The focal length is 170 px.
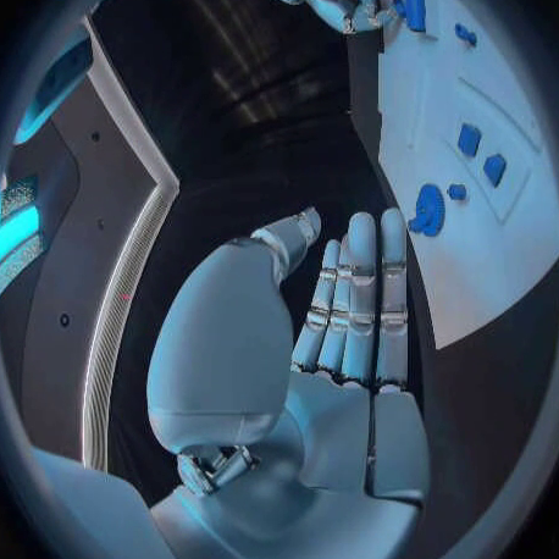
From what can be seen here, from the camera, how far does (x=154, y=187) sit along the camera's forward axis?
154.9cm

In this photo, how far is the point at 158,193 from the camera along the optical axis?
1566 millimetres

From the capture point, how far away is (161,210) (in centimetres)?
157.2

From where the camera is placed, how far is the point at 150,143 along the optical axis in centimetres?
151.5

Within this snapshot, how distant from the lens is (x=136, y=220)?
1378mm

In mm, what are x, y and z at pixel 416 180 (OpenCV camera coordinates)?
(223, -129, 196)

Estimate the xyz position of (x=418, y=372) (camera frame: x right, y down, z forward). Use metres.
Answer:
(0.276, 0.152, 0.244)

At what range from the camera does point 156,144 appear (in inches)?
61.86

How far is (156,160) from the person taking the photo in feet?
5.18

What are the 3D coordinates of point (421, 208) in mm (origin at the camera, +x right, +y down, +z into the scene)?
(203, -81, 177)

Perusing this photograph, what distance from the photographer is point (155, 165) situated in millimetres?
1566

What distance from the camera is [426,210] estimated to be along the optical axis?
16.8 cm
